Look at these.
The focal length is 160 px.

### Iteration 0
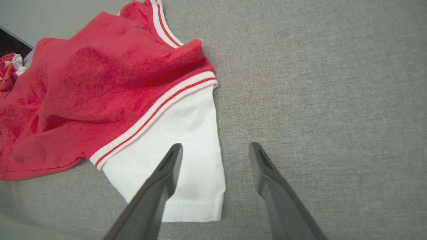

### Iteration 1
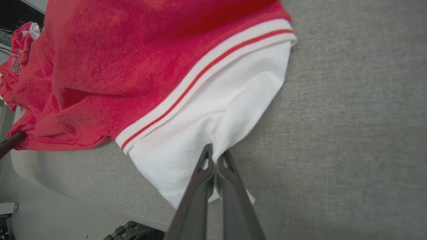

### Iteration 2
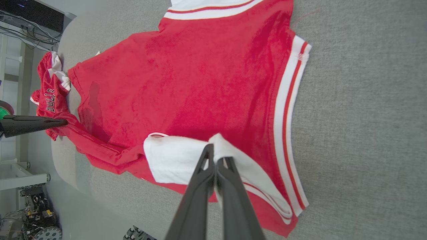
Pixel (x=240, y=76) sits 162 mm from the camera.
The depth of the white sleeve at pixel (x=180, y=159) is 137 mm.
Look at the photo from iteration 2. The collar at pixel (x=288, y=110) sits 149 mm from the camera.
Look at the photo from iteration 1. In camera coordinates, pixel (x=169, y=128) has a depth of 124 mm.
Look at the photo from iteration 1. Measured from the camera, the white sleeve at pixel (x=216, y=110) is 111 mm away.
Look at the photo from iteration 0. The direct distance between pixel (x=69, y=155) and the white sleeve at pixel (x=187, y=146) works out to 156 mm.
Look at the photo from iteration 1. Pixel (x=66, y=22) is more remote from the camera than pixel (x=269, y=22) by 20 mm.
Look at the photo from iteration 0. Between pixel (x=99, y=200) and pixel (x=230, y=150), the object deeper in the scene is pixel (x=99, y=200).
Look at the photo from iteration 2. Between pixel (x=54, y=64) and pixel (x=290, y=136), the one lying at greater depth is pixel (x=54, y=64).
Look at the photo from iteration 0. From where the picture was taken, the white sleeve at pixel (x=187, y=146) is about 142 mm away.
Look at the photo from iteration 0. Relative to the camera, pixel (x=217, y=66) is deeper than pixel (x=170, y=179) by 81 mm.
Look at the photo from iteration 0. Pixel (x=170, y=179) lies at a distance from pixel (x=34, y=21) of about 1071 mm.
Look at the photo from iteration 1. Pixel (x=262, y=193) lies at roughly 103 mm from the camera.
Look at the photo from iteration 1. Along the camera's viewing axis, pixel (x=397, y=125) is 73 mm out.
